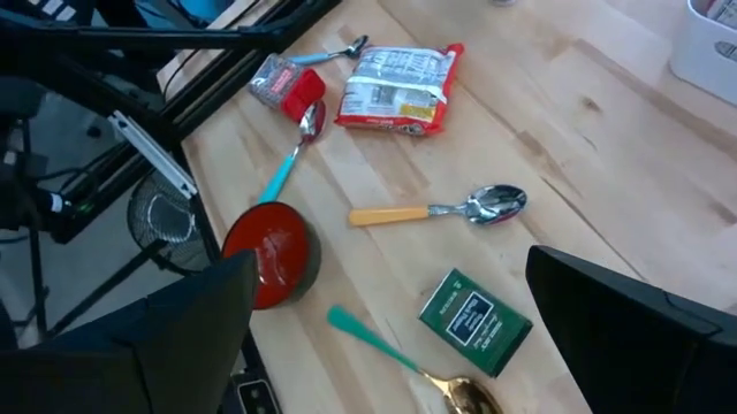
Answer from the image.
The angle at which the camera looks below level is 61°.
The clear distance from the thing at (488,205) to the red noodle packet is 7.3 cm.
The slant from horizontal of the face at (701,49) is 83°.
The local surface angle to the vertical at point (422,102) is 81°.
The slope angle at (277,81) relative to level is 2°.
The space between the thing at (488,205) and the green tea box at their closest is 5.1 cm.
